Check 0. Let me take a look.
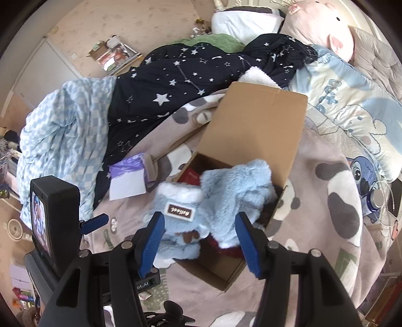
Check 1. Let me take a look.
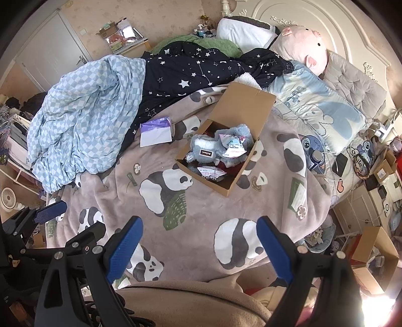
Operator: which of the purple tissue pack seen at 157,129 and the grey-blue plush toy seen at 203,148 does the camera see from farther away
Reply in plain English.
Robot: The purple tissue pack.
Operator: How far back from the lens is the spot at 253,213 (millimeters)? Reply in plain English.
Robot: Approximately 543 millimeters.
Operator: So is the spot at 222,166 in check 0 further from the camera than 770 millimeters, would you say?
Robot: No
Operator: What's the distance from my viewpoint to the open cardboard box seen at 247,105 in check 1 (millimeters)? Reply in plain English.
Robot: About 614 millimeters from the camera.
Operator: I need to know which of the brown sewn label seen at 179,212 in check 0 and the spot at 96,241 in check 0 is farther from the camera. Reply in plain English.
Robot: I'd go with the spot at 96,241 in check 0.
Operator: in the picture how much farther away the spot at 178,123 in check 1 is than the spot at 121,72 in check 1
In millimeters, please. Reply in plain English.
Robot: The spot at 178,123 in check 1 is farther by 237 millimeters.
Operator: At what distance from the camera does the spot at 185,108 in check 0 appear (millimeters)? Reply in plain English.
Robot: I'd say 471 millimeters.
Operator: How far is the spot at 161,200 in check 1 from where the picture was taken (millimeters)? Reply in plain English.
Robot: Looks like 606 millimeters.
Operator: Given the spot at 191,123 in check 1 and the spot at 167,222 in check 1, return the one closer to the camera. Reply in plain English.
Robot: The spot at 167,222 in check 1 is closest.
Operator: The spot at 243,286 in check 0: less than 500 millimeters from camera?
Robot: Yes
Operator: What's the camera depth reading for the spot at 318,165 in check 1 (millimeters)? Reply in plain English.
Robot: About 533 millimeters from the camera.
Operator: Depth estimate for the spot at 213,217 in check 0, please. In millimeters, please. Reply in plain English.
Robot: The depth is 234 millimeters.
